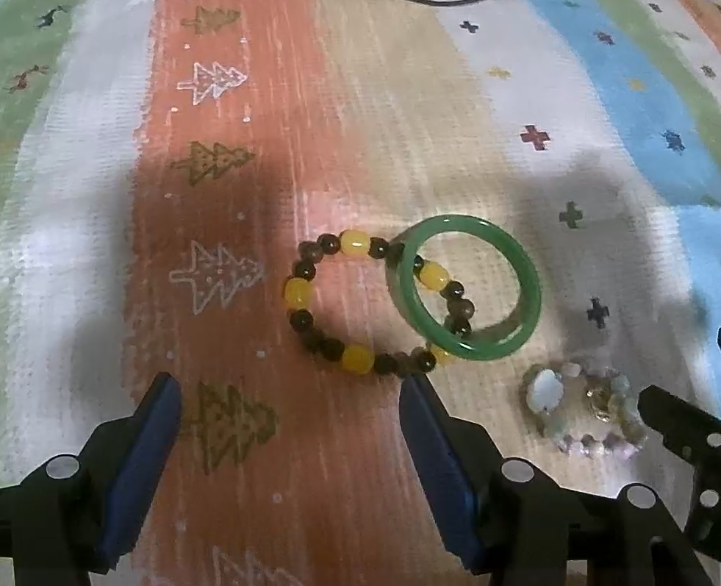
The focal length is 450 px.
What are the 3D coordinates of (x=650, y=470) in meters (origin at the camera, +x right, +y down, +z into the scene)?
(0.155, 0.092, 0.187)

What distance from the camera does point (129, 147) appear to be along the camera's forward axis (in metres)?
0.212

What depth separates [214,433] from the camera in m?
0.168

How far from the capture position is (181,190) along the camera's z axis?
0.678 ft

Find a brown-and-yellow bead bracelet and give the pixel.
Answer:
[355,304]

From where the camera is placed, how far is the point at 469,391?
0.634 ft

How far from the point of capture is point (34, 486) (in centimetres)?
6.0

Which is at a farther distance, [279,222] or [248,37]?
[248,37]

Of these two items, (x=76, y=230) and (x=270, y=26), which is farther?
(x=270, y=26)

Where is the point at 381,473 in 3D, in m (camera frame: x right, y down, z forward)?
(0.010, 0.073, 0.173)

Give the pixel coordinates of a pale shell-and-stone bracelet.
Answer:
(583,406)

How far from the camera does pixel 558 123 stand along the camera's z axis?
0.261m

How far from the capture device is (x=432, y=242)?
21.8 centimetres

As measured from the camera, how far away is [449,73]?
266mm

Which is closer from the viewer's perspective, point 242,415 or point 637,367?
point 242,415

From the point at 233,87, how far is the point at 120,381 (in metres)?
0.177

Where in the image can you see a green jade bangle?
(466, 287)

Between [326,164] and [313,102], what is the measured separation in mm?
46

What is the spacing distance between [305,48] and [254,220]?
0.133 meters
